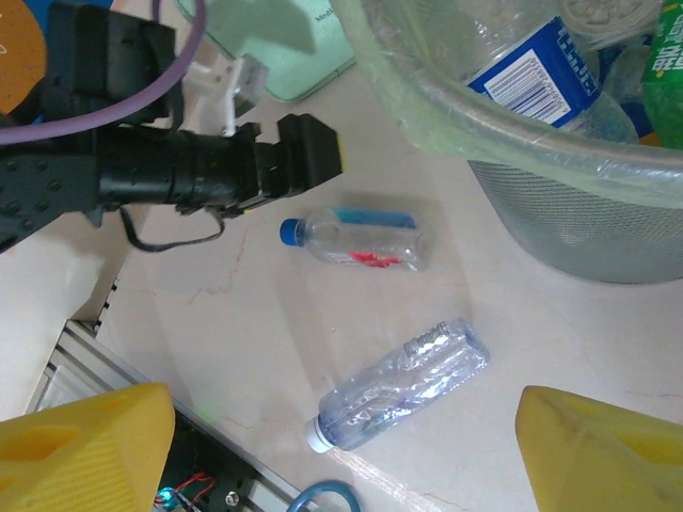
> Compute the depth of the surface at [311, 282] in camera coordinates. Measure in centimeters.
Approx. 47.6 centimetres
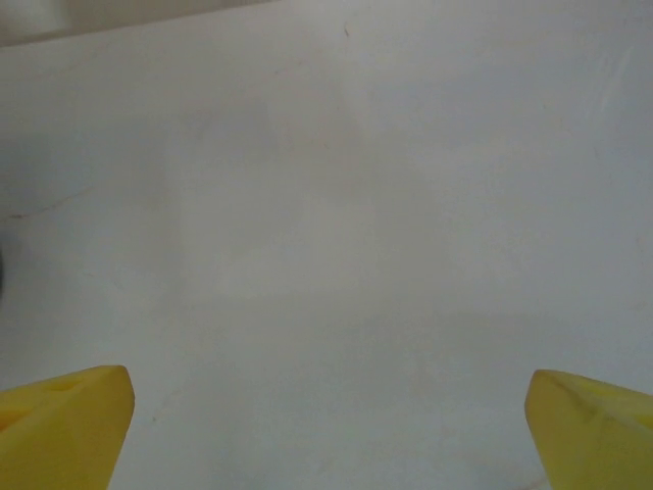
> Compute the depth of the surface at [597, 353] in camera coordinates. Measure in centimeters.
Approx. 14.2 centimetres
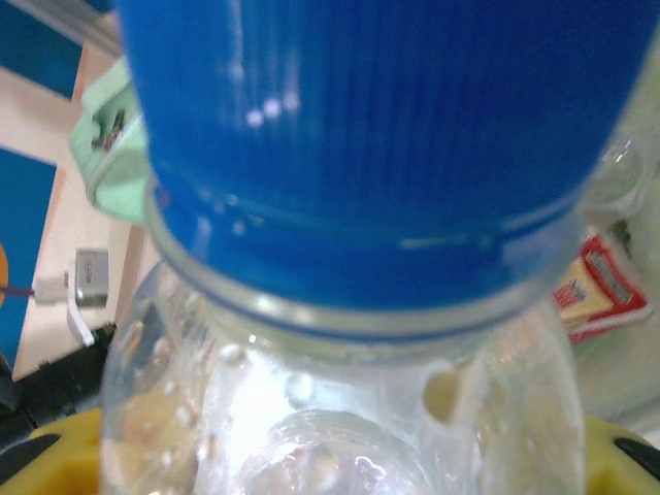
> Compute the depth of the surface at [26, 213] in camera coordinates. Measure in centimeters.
Approx. 59.7 centimetres
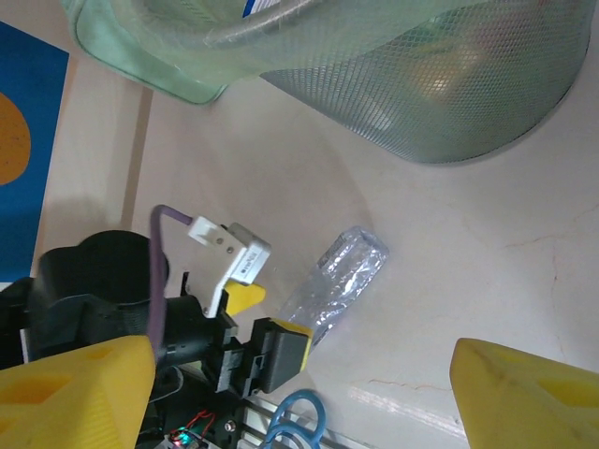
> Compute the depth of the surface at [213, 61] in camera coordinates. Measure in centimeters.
Approx. 16.9 centimetres
